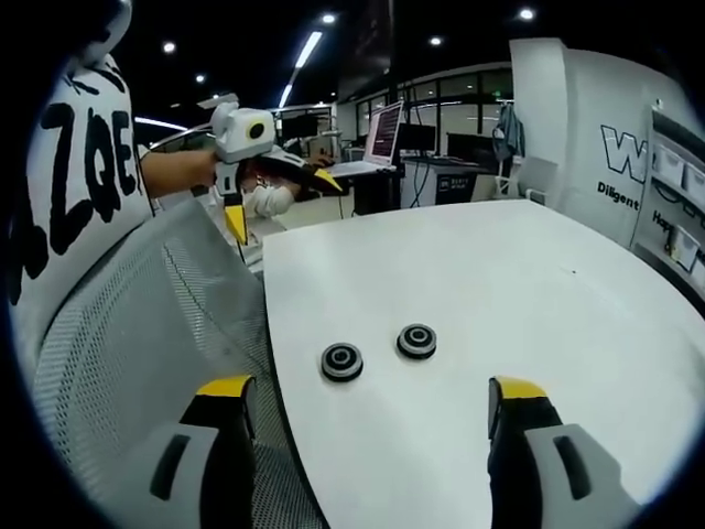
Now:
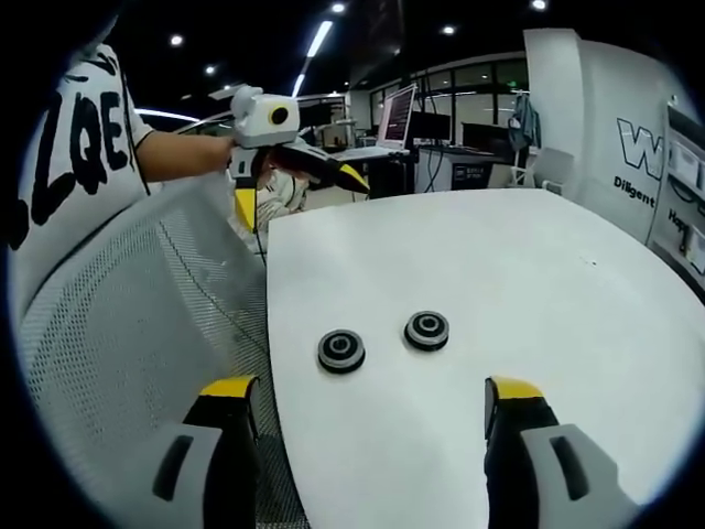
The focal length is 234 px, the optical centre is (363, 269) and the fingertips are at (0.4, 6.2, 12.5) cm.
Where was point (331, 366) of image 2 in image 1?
[333, 375]
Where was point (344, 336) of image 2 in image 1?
[344, 349]
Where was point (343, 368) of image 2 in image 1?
[344, 377]
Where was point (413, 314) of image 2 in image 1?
[404, 327]
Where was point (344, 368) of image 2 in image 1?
[345, 377]
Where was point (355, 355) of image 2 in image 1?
[354, 365]
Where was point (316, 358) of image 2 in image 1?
[320, 369]
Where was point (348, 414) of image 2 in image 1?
[351, 418]
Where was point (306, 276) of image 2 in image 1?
[302, 292]
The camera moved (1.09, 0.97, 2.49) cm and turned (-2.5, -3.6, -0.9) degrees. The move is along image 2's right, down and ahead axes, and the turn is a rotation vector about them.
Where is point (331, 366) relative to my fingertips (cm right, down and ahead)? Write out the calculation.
Match in image 1: (333, 375)
Lens distortion: small
With the camera's turn undone = (333, 375) rotated by (2.5, 3.6, 0.9) degrees = (347, 362)
Parallax in x = 347 − 331 = 16 px
Pixels from centre = 347 − 363 = -16 px
Depth = (focal length × move right − pixels from centre × move ahead) / parallax = (234 × 1.09 − (-16) × 2.49) / 16 = (255.06 − (-39.84)) / 16 = 294.9 / 16 = 18.4 cm
Right of the camera ≈ -2.8 cm
Down from the camera ≈ 8.1 cm
From the fingertips = (right, down, depth) − fingertips = (-2.8, 8.1, 18.4) − (0.4, 6.2, 12.5) = (-3.2, 1.9, 5.9) cm
Between the fingers? no
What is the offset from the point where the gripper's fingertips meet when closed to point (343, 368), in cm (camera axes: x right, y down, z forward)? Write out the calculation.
Match in image 1: (344, 377)
Lens distortion: small
With the camera's turn undone = (344, 377) rotated by (2.5, 3.6, 0.9) degrees = (357, 364)
Parallax in x = 357 − 343 = 14 px
Pixels from centre = 357 − 363 = -6 px
Depth = (focal length × move right − pixels from centre × move ahead) / parallax = (234 × 1.09 − (-6) × 2.49) / 14 = (255.06 − (-14.94)) / 14 = 270 / 14 = 19.3 cm
Right of the camera ≈ -1.8 cm
Down from the camera ≈ 8.7 cm
From the fingertips = (right, down, depth) − fingertips = (-1.8, 8.7, 19.3) − (0.4, 6.2, 12.5) = (-2.2, 2.5, 6.8) cm
Between the fingers? no
